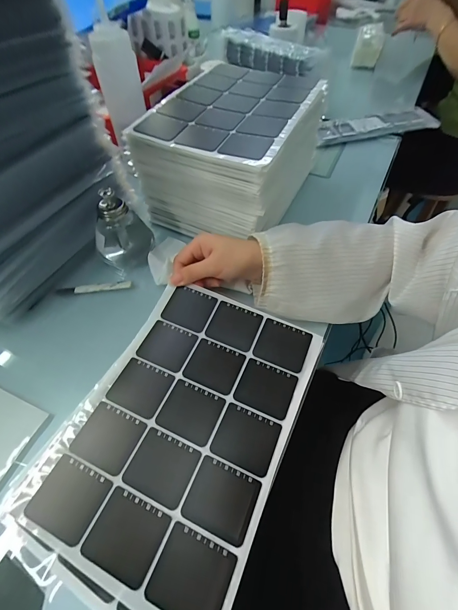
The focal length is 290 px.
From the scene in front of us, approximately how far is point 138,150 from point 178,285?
189 mm

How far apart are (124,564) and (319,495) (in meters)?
0.246

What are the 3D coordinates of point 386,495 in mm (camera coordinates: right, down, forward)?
(135, 164, 253)

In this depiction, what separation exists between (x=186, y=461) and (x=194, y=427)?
1.15 inches

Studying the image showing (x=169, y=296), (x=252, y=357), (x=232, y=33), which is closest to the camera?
(x=252, y=357)

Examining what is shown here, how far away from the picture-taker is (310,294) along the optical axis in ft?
1.142

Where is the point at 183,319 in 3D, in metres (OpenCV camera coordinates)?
(-0.054, 0.017, 0.348)

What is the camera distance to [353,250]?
35.3 cm

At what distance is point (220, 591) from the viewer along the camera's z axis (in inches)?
8.48

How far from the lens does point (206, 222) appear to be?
43.0 centimetres

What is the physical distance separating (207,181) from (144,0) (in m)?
0.620

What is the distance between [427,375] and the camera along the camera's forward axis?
0.827ft

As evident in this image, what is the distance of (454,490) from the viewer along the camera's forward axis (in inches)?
7.79

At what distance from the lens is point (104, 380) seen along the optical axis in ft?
1.003

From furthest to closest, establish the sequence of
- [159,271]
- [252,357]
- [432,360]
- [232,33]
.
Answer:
[232,33], [159,271], [252,357], [432,360]

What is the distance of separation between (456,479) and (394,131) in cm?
67.9

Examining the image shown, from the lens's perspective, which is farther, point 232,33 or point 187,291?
point 232,33

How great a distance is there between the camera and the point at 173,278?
36.5 centimetres

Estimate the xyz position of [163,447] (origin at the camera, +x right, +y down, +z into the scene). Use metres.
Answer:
(-0.061, 0.131, 0.271)

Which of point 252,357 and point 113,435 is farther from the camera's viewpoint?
point 252,357

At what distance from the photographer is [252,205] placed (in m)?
0.367

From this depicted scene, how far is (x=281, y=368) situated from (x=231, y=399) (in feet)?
0.209

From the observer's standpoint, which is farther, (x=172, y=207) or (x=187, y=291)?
(x=172, y=207)
